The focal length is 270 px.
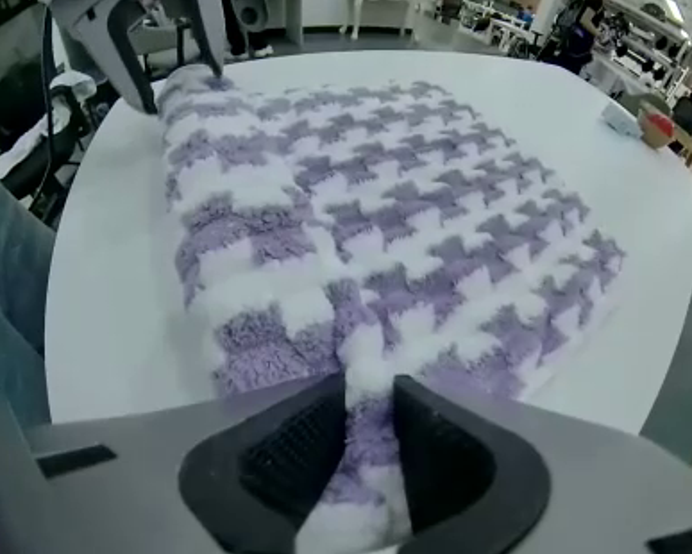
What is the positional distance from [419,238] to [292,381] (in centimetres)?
9.7

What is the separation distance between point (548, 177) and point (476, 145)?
0.069m

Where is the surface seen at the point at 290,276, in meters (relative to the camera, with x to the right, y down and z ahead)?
(-0.025, 0.000, 0.119)

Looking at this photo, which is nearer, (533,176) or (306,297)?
(306,297)

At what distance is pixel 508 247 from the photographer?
0.476 feet

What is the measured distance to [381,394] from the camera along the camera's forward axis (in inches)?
4.20

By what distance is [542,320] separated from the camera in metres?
0.123

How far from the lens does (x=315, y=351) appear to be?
0.112 metres

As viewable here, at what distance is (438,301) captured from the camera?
0.127 meters

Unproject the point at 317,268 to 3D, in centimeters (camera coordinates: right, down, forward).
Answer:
(-1.3, -0.3, 12.1)

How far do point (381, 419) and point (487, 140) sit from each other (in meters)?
0.234

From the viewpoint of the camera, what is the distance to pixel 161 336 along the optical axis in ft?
0.384

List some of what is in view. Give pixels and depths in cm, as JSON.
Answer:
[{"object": "rolled towel", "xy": [333, 324], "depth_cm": 11.4}]

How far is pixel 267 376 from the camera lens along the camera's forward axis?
108 millimetres

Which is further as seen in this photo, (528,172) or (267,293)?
(528,172)

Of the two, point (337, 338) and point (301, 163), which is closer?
point (337, 338)

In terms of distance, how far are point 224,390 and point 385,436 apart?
7.0 cm

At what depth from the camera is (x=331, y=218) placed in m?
0.150
